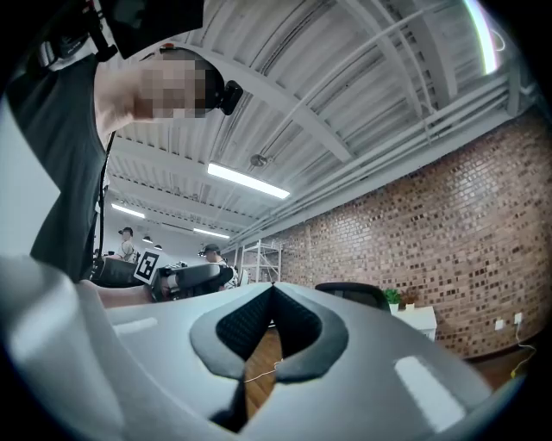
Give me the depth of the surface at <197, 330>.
4.2 cm.
